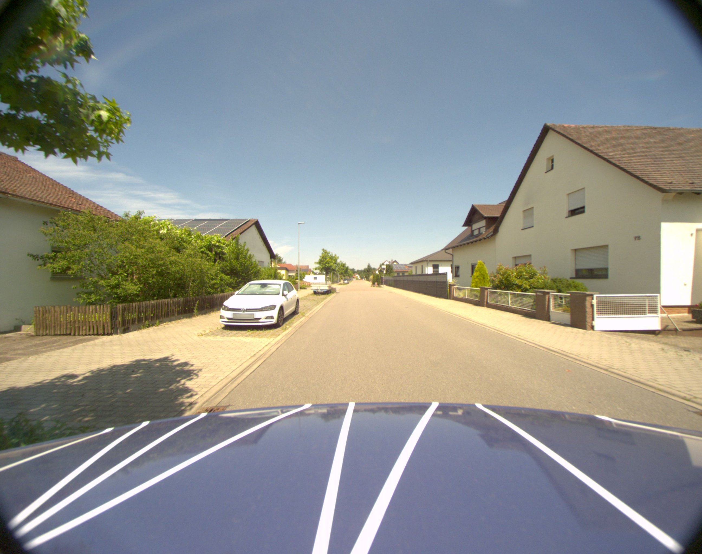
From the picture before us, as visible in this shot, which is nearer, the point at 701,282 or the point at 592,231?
the point at 701,282

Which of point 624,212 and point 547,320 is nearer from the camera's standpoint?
point 547,320

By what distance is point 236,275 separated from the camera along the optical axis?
1478 centimetres

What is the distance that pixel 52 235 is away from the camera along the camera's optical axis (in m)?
7.33

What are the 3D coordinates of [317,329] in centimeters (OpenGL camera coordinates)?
(-112, -162, -799)

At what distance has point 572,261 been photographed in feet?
37.4

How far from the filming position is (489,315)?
9712 mm

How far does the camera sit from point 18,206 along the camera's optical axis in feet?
20.5

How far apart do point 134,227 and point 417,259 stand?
131 ft

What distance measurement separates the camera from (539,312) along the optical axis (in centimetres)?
846

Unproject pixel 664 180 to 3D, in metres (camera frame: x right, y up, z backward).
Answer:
(10.47, 3.33, -8.26)

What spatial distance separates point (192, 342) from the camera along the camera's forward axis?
250 inches

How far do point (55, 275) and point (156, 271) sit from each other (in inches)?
90.7

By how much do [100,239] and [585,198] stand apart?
17755 mm

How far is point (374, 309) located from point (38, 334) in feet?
34.9

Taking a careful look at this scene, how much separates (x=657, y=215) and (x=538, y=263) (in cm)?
519

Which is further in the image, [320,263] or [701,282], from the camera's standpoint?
[320,263]

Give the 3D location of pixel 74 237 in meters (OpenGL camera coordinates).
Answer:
(-7.37, 1.11, -6.52)

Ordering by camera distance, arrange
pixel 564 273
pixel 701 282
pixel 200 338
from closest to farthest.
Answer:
pixel 200 338
pixel 701 282
pixel 564 273

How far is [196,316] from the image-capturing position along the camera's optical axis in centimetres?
967

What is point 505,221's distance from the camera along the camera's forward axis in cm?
1588

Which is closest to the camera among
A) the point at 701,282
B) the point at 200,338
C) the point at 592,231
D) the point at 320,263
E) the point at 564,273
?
the point at 200,338

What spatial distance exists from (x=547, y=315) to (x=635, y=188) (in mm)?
5838
